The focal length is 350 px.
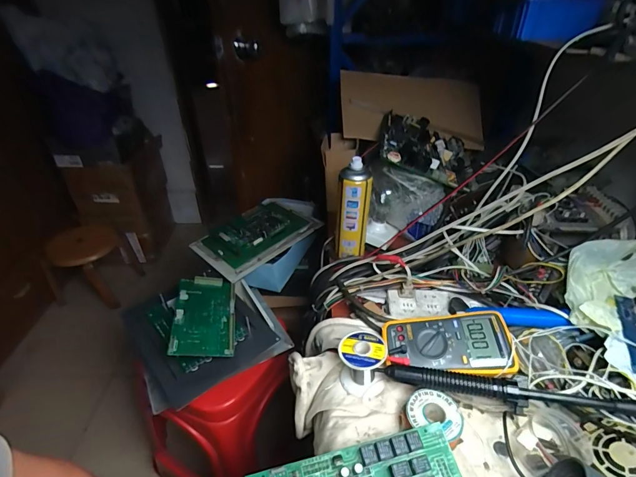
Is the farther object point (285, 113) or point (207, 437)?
point (285, 113)

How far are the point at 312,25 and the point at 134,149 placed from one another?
84.0 cm

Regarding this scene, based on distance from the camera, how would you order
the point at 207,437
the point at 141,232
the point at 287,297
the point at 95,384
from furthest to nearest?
1. the point at 141,232
2. the point at 95,384
3. the point at 287,297
4. the point at 207,437

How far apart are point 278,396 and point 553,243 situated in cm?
72.7

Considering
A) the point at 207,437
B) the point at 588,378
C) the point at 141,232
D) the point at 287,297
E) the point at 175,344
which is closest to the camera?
the point at 588,378

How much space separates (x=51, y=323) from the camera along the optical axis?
140.7cm

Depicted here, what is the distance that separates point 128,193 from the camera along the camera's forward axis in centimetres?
146.2

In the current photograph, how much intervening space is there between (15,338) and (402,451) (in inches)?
55.06

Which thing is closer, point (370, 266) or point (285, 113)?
point (370, 266)

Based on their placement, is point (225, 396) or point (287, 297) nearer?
point (225, 396)

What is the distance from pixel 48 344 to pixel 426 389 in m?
1.476

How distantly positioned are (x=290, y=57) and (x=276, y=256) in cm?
59.5

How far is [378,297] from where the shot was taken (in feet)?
2.133

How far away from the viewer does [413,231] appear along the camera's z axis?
2.523ft

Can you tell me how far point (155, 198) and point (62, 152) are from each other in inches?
13.93

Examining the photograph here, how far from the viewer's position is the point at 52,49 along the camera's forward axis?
1.185 m

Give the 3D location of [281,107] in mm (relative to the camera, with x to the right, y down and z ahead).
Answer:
(-126, -454, 1217)

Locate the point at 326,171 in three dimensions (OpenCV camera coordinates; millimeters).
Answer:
(20, -161, 843)

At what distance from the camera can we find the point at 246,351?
73.2cm

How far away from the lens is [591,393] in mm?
438

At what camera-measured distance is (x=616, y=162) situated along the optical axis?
0.746 meters

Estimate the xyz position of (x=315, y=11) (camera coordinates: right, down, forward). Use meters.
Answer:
(-0.007, -0.579, 0.898)

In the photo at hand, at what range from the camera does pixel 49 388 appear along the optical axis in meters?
1.222
